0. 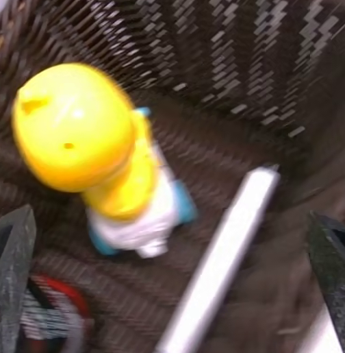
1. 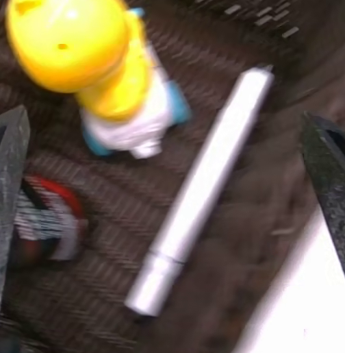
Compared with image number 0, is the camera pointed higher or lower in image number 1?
lower
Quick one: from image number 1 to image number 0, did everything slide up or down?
down
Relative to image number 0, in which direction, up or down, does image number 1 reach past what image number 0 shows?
down
